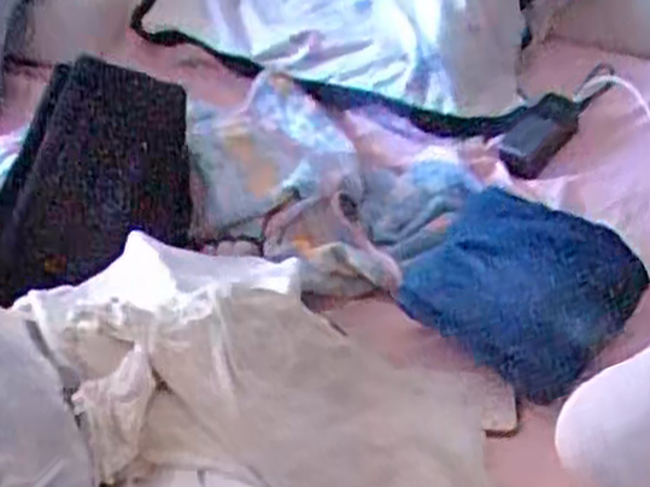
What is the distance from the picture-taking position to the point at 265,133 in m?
1.359

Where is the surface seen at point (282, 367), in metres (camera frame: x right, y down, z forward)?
(-0.041, 0.122, 0.886)

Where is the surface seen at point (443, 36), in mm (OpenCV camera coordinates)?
(173, -303, 1307)

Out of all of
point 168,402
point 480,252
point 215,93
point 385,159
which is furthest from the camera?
point 215,93

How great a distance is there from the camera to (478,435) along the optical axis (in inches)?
36.88

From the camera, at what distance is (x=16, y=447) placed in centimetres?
68.5

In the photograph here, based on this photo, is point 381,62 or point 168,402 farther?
point 381,62

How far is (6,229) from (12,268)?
0.088 metres

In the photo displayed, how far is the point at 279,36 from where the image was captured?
1.428 metres

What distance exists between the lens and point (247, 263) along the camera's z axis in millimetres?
1044

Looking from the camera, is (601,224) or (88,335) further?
(601,224)

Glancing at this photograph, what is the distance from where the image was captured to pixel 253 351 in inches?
34.13

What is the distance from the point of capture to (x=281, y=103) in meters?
1.427

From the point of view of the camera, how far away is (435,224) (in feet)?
3.830

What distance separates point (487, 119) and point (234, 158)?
387mm

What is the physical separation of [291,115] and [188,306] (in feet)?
1.996

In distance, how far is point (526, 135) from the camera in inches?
52.28

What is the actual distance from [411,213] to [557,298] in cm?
23.3

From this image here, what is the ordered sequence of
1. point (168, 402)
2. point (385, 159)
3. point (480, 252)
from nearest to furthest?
1. point (168, 402)
2. point (480, 252)
3. point (385, 159)

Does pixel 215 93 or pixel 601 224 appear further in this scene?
pixel 215 93

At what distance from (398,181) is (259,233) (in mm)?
215

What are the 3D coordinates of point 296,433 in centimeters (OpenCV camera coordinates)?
(-2.7, 18.0, 85.5)

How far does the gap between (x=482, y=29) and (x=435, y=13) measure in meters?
0.074
